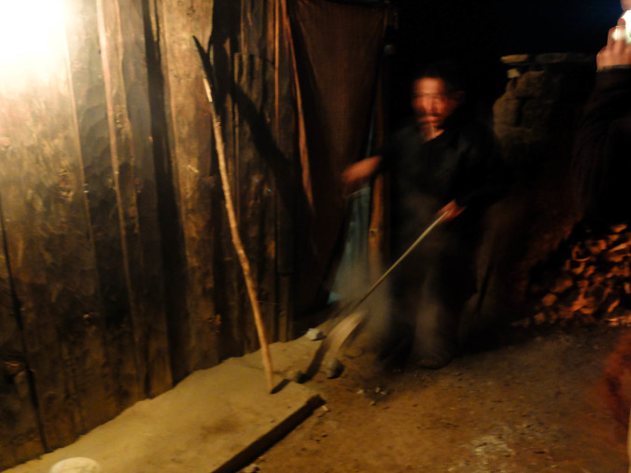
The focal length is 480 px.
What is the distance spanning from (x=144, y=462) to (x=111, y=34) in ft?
8.11

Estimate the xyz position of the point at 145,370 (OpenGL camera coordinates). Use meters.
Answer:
(-1.16, -0.92, -3.27)

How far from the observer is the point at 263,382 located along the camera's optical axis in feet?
11.8

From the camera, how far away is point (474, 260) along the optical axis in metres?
4.26

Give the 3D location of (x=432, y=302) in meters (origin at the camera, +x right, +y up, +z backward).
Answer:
(1.04, -0.59, -4.26)

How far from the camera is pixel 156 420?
3.17 metres

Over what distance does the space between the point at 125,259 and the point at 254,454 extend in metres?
1.48

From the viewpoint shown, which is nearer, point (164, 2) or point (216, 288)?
point (164, 2)

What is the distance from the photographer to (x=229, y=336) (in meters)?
3.89

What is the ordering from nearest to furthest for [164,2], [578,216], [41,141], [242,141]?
[41,141] < [164,2] < [242,141] < [578,216]

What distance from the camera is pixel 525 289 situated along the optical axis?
488cm

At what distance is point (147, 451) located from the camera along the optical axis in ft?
9.49

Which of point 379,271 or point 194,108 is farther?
point 379,271

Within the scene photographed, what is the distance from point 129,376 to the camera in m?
3.19

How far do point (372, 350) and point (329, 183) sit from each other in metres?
1.56

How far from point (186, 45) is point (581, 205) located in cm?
252

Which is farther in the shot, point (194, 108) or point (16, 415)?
point (194, 108)

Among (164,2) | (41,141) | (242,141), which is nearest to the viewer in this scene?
(41,141)

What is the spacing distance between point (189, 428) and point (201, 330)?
0.76m

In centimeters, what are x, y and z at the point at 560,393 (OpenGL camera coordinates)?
(188, -120, -368)

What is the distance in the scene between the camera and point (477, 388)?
3795 mm

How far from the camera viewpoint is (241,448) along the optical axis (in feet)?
9.67

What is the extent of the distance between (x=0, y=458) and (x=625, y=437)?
3825 millimetres
